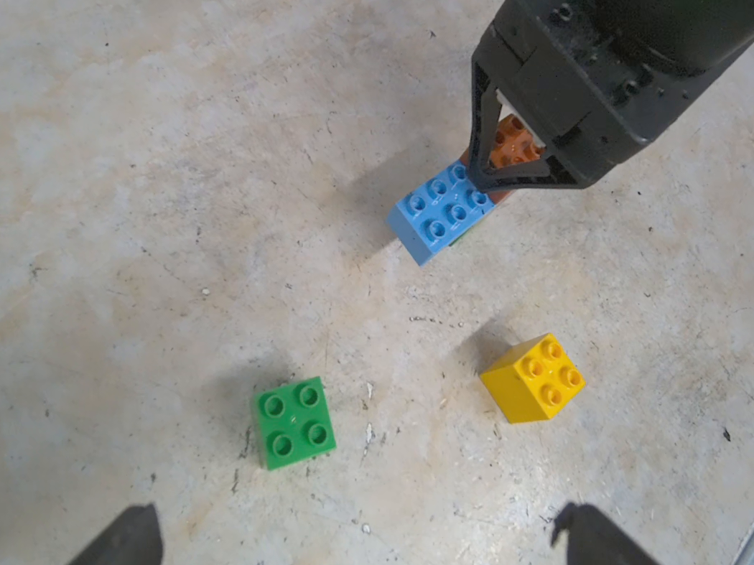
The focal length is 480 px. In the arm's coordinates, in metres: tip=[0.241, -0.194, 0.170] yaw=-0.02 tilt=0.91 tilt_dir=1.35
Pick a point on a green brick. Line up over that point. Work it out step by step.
Green brick: at (289, 411)
Where the gripper would land: (264, 490)
Offset right in the image ≈ 0.005 m
Offset up in the image ≈ 0.031 m
Image right, in the arm's axes = (cos(yaw), sin(yaw)) = (cos(-0.02), sin(-0.02)) = (1.000, -0.020)
Image up, in the arm's axes = (-sin(yaw), cos(yaw)) = (0.020, 1.000)
Move = offset right × image right + offset up × image up = 0.005 × (1.000, -0.020) + 0.031 × (0.020, 1.000) = (0.006, 0.031) m
Target = tip + move = (0.241, -0.194) + (0.006, 0.031) = (0.247, -0.163) m
Distance to move = √(0.006² + 0.031²) = 0.032 m
Lined up before moving (within 0.02 m)? 0.032 ≥ 0.02, so no
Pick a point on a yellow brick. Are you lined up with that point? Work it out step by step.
Yellow brick: at (533, 380)
Where the gripper would land: (264, 490)
Offset right in the image ≈ 0.132 m
Offset up in the image ≈ 0.049 m
Image right, in the arm's axes = (cos(yaw), sin(yaw)) = (cos(-0.02), sin(-0.02)) = (1.000, -0.020)
Image up, in the arm's axes = (-sin(yaw), cos(yaw)) = (0.020, 1.000)
Move = offset right × image right + offset up × image up = 0.132 × (1.000, -0.020) + 0.049 × (0.020, 1.000) = (0.133, 0.046) m
Target = tip + move = (0.241, -0.194) + (0.133, 0.046) = (0.374, -0.148) m
Distance to move = √(0.133² + 0.046²) = 0.141 m
Lined up (within 0.02 m)? 0.141 ≥ 0.02, so no
